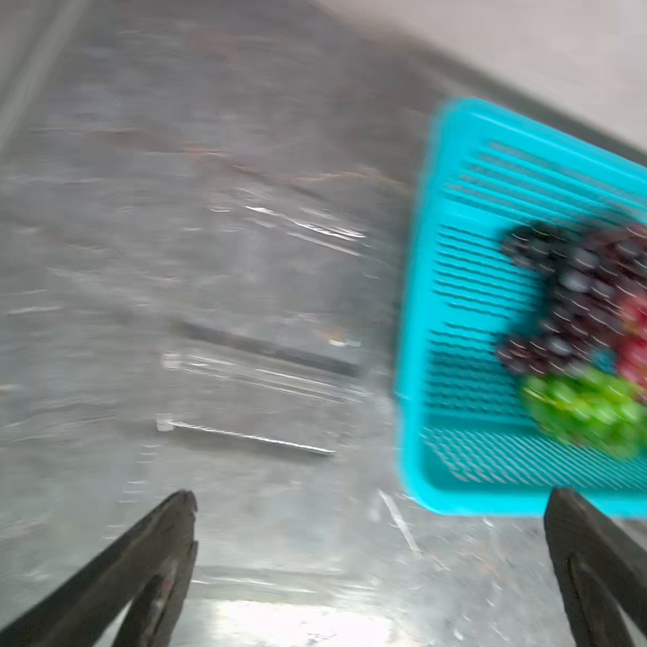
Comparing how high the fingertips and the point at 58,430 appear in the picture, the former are lower.
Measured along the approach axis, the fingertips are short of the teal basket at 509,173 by 25.7 cm.
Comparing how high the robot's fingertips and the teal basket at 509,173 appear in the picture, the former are lower.
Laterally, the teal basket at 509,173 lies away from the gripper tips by 11.5 cm right.
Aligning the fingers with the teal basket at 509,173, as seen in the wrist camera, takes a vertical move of 4.6 cm up.
